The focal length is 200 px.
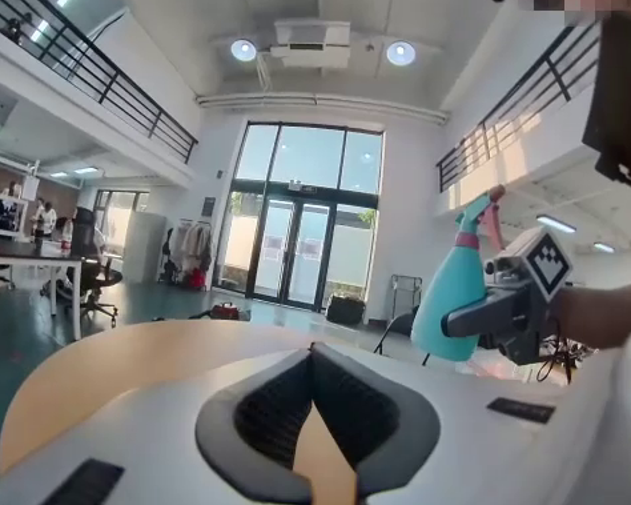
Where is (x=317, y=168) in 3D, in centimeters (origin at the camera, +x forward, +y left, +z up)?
(414.8, -5.0, 181.5)

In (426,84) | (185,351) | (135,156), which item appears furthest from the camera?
(426,84)

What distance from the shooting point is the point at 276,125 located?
4.303 metres

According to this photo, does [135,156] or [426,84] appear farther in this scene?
[426,84]

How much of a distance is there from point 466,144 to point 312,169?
302.4cm

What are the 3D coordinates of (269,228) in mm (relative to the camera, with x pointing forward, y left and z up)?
(4169, 971, 509)

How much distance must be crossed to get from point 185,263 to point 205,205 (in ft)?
4.319

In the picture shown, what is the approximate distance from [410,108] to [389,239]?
281.2 cm

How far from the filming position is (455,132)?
124.32 inches

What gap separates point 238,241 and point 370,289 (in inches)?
114.73

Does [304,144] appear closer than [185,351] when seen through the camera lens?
No

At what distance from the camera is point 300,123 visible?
4.214m

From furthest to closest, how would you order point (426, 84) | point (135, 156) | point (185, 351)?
point (426, 84)
point (135, 156)
point (185, 351)

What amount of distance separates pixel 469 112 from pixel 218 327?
181.26 inches

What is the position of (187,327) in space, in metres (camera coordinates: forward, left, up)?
(0.634, 0.467, -0.275)

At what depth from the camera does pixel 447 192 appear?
3.060m

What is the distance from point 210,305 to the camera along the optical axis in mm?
3053

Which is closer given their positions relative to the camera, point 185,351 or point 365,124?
point 185,351

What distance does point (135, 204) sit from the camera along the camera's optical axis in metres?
4.259

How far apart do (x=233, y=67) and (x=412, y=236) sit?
5.774 meters

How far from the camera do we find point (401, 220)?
3739 millimetres

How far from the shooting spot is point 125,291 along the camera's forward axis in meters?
2.609

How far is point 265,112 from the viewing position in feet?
13.495
